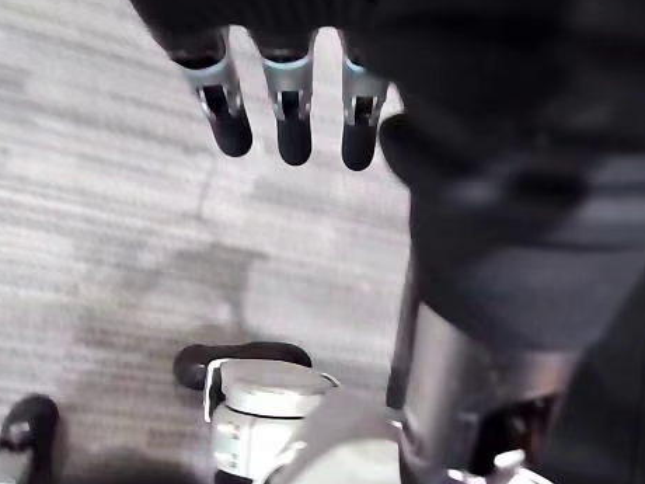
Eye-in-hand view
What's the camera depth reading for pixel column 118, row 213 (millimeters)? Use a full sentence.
The depth of pixel column 118, row 213 is 583 mm.
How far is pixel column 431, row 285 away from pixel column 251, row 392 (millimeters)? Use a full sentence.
Pixel column 431, row 285 and pixel column 251, row 392 are 284 mm apart.
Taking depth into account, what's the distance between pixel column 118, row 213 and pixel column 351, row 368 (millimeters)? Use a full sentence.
A string stretched from pixel column 118, row 213 to pixel column 351, row 368 would measure 388 mm.
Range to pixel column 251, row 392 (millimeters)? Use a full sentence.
From the viewpoint of this photo, pixel column 251, row 392 is 327 mm away.
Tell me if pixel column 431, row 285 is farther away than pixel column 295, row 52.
Nope
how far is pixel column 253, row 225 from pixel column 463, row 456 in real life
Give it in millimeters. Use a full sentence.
The real-world distance between pixel column 463, row 456 and pixel column 253, row 225 is approximately 548 mm.
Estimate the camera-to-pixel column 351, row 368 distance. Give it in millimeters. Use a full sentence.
From the lens, pixel column 351, row 368 is about 617 mm away.
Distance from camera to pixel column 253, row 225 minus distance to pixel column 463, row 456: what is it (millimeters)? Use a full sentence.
Compared with pixel column 463, row 456, pixel column 253, row 225 is farther from the lens by 528 mm.
